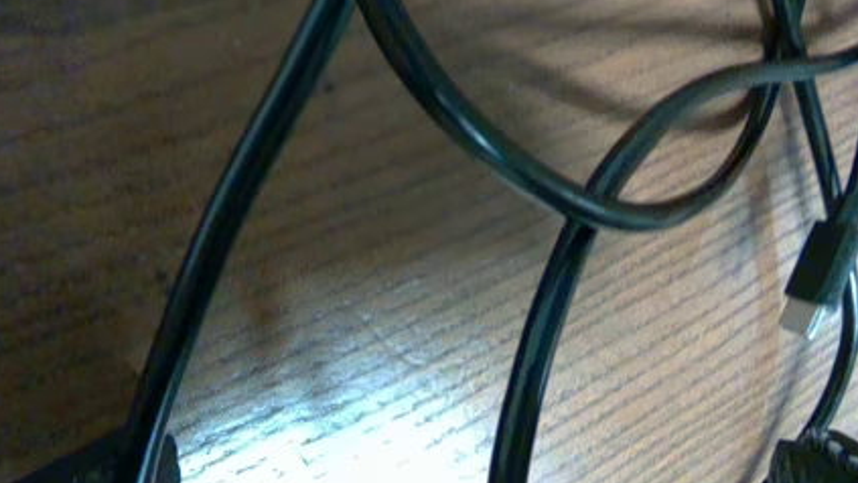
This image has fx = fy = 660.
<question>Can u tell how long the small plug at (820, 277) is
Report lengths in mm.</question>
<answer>Around 27 millimeters long.</answer>
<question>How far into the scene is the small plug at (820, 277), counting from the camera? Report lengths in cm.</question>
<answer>The camera is 14.7 centimeters from the small plug at (820, 277).</answer>
